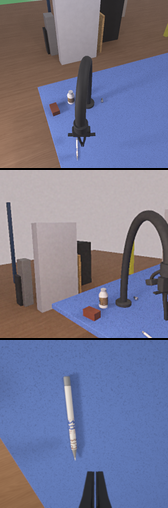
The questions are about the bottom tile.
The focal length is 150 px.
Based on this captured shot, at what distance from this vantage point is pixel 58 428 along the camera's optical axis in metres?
0.220

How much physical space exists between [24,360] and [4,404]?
0.221 ft

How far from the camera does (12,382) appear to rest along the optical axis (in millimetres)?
205

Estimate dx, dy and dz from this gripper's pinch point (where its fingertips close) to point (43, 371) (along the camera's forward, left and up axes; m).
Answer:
(0.075, 0.064, 0.116)

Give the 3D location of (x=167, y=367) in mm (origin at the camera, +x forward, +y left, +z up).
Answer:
(192, -115, 78)

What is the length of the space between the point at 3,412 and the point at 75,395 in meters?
0.106

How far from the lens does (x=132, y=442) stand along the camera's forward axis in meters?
0.222

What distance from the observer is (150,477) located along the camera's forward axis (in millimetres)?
237

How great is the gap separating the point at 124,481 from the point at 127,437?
0.263 ft

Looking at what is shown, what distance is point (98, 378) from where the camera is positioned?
199mm

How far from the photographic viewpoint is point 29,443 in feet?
0.747

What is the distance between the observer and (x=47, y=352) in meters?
0.194

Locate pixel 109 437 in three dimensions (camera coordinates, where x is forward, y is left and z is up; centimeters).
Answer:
(22.1, -3.9, -2.1)

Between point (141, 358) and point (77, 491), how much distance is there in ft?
0.746

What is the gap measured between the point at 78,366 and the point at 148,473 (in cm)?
20.1

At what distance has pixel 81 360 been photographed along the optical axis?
0.194m

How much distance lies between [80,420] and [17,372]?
0.345 ft

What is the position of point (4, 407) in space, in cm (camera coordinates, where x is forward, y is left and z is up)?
(21.4, 11.1, 2.3)

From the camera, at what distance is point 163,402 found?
204mm
